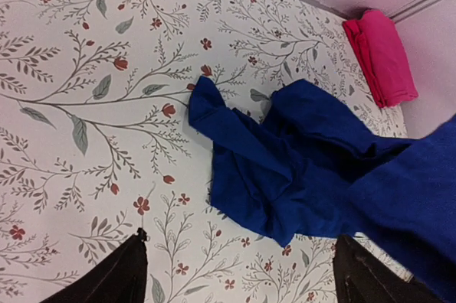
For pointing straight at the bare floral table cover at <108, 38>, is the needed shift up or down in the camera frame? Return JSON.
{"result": "up"}
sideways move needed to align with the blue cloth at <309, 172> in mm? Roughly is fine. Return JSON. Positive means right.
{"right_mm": 85}
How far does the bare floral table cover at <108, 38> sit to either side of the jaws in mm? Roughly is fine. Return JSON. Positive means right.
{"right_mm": -147}
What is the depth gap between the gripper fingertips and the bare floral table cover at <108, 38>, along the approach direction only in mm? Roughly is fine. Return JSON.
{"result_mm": 206}
